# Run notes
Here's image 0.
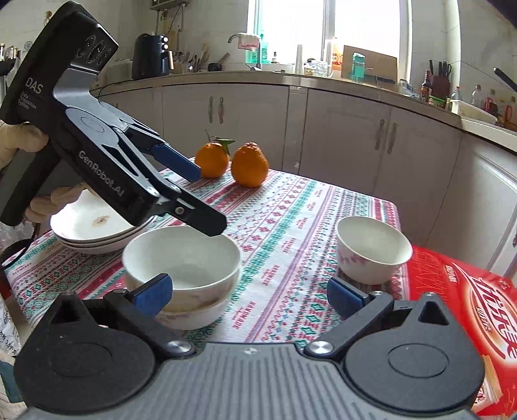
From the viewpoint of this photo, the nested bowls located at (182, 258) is 25.9 centimeters away.
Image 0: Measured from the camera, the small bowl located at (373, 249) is 31.6 centimeters away.
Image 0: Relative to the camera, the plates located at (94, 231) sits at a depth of 33.1 centimeters.
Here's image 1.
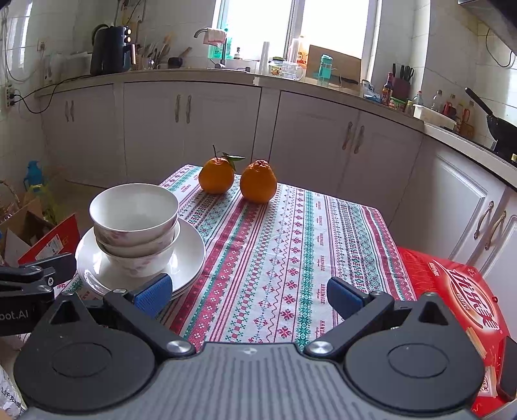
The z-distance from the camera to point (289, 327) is 28.3 centimeters.
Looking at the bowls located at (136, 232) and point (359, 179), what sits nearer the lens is the bowls located at (136, 232).
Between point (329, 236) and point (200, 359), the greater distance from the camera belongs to point (329, 236).
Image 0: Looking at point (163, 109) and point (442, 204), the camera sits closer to point (442, 204).
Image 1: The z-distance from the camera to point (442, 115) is 85.6 centimeters.
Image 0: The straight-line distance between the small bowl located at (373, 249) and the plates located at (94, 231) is 43.3 centimeters.
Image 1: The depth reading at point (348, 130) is 102.0 centimeters.
